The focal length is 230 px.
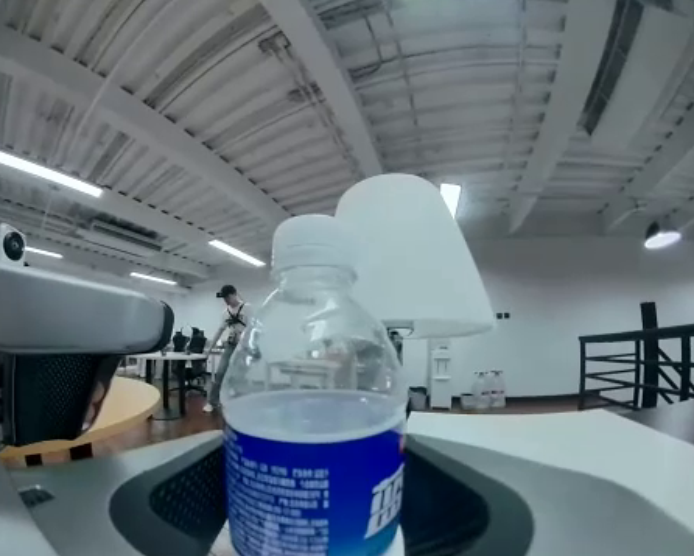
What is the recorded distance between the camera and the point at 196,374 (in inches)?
113.47

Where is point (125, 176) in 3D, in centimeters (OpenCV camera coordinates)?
(-268.9, -140.5, 213.2)

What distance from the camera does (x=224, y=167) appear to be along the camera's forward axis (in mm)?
2347

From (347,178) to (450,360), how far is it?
274.6 cm

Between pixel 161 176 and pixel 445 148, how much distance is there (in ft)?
10.864

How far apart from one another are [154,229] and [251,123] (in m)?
2.337

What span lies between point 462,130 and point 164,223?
410.9cm

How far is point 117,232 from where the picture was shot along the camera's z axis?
2833mm

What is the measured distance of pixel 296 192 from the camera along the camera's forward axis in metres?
3.084

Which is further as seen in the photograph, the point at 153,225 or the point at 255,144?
the point at 153,225

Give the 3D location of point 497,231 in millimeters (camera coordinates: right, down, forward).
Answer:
(2370, -782, 3514)

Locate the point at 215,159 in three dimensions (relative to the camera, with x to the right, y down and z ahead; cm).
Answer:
(-136.3, -132.7, 221.8)

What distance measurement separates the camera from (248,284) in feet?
15.773

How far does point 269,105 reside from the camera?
1.804 m

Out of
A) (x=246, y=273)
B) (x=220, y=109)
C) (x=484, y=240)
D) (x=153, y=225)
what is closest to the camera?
(x=220, y=109)

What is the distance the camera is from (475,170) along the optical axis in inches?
105.27

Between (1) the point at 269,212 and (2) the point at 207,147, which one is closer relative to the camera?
(2) the point at 207,147

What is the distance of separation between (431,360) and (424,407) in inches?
26.06

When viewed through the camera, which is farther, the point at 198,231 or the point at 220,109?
the point at 198,231

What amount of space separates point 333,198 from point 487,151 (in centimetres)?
197.7

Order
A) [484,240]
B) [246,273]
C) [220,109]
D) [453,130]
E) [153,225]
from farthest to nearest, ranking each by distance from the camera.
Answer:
[246,273]
[484,240]
[153,225]
[453,130]
[220,109]

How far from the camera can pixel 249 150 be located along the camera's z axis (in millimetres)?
2275

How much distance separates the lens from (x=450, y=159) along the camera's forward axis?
2540 millimetres
